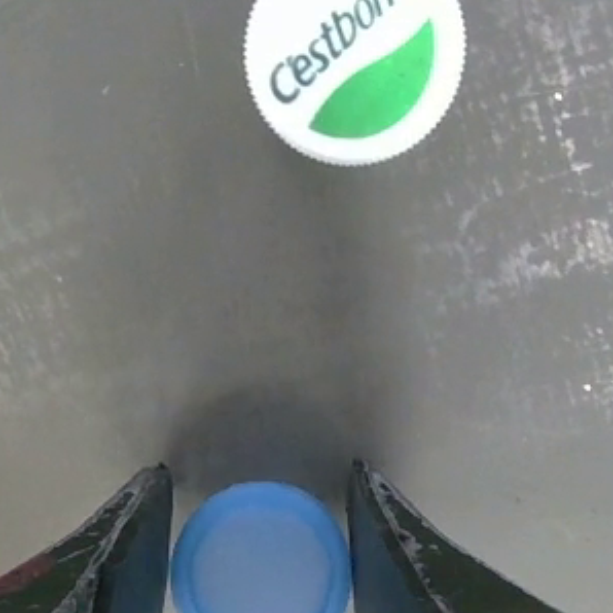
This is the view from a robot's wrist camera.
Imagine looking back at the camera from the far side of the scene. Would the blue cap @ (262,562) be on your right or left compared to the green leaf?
right

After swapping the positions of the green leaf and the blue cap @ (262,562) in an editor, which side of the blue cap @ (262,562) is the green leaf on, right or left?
left

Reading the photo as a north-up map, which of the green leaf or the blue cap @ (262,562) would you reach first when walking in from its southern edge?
the blue cap

